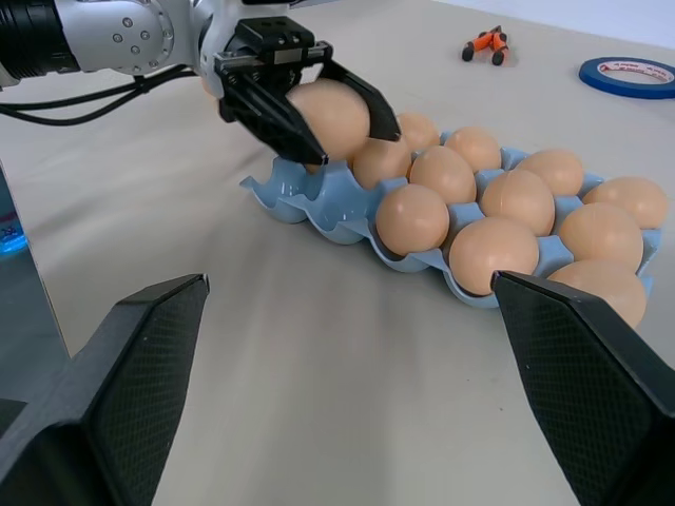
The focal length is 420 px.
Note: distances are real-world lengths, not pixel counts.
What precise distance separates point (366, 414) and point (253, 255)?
12.6 centimetres

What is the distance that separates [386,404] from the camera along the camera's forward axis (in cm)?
19.1

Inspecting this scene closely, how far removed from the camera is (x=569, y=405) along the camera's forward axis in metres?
0.072

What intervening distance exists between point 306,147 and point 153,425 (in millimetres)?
166

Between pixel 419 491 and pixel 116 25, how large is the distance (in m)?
0.306

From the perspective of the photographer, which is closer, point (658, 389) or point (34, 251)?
point (658, 389)

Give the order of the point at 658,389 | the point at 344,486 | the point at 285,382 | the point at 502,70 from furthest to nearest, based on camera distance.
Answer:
the point at 502,70 > the point at 285,382 > the point at 344,486 > the point at 658,389

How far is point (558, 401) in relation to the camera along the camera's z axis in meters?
0.075

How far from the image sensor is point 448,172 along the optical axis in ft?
0.849

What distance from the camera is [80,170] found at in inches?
13.98

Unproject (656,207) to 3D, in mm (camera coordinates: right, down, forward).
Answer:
(191, -25, 243)

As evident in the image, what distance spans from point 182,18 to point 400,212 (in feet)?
0.637

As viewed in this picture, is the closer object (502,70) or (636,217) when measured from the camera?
(636,217)

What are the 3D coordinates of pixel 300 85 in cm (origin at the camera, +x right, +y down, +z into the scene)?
(-1.9, -9.9, 25.2)

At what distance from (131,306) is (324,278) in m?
0.181

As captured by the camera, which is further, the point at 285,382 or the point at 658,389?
the point at 285,382

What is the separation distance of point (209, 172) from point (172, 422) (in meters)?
0.294

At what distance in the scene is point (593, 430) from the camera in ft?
0.217

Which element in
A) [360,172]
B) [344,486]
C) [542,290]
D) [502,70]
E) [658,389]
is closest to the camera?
[658,389]

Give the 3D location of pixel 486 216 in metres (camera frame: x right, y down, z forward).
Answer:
(0.092, -0.020, 0.248)

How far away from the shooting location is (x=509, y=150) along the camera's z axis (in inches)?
11.91

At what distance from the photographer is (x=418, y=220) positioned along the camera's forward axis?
225mm

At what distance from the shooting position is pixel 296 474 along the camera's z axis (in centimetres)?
16.8
